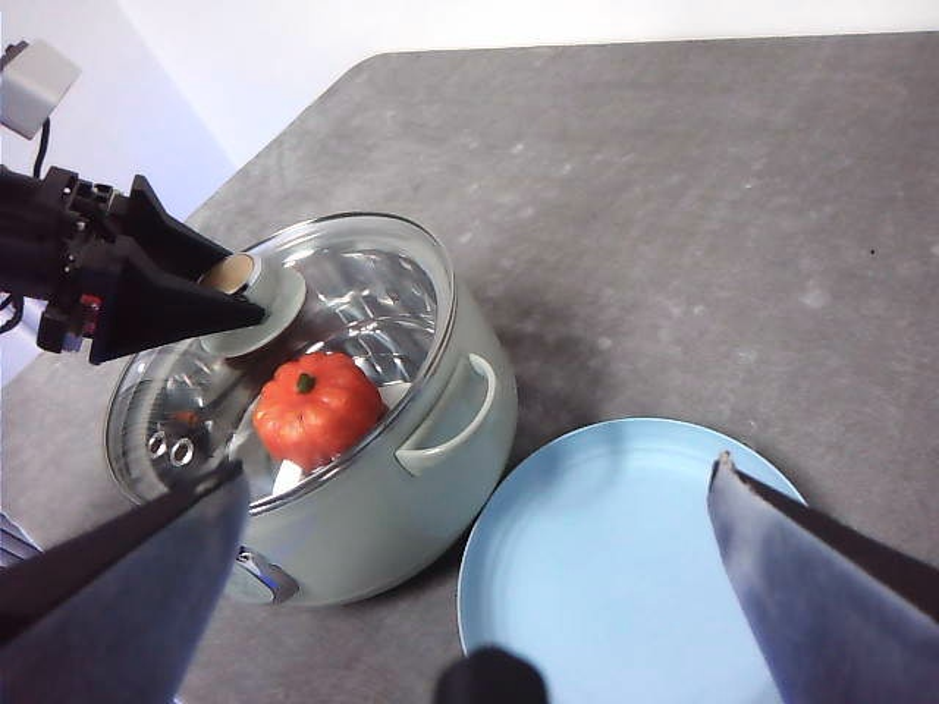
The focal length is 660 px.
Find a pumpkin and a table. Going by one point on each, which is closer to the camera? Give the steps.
Pumpkin: at (317, 408), depth ≈ 41.3 cm
Table: at (706, 220), depth ≈ 54.4 cm
Compare the depths: 41.3 < 54.4
Answer: pumpkin
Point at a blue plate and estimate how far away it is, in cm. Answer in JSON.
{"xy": [618, 558], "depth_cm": 39.1}
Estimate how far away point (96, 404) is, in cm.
69.5
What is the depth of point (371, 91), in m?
0.96
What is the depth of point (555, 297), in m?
0.55
